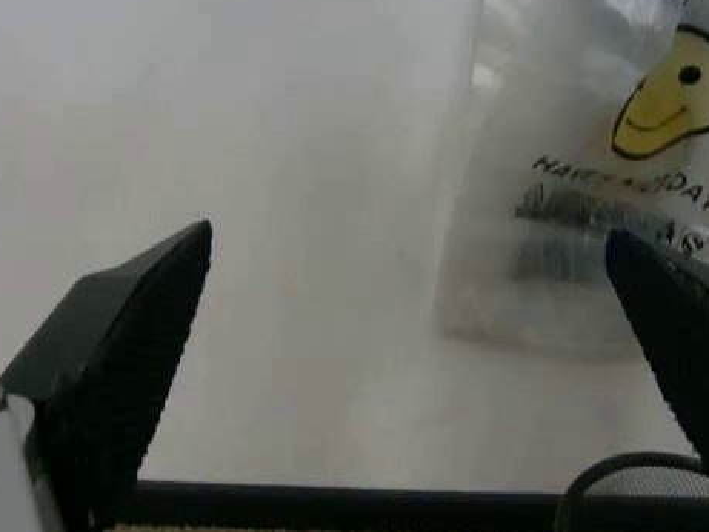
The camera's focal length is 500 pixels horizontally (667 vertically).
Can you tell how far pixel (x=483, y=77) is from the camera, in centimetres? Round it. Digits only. 45
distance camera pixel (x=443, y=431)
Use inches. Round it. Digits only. 24
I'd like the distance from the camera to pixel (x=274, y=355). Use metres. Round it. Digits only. 0.57
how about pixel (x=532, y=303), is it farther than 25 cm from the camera Yep
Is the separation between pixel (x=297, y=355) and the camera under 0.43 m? Nope
